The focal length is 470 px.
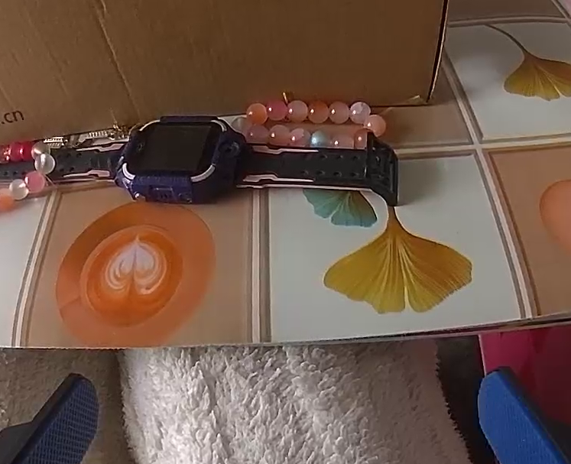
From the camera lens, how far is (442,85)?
20.4cm

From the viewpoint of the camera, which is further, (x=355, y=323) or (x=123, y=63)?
(x=123, y=63)

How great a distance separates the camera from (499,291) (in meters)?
0.145

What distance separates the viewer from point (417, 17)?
15.5 centimetres

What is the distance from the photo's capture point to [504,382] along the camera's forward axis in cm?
10.3

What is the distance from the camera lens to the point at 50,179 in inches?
7.47

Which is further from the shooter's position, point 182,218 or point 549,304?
point 182,218

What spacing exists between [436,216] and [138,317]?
0.110 meters

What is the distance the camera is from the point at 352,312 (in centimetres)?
14.7

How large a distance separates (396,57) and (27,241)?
16.7 centimetres

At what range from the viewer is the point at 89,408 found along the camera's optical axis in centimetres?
10.5

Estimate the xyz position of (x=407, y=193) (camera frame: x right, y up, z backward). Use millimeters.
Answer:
(45, 14, -171)

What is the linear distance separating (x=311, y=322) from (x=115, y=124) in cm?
12.3

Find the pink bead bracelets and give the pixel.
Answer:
(312,116)

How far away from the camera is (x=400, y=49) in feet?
0.553

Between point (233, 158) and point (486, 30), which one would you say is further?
point (486, 30)

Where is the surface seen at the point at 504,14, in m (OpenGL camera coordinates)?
(0.128, 0.128, -0.234)

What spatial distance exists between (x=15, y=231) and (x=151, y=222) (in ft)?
0.216
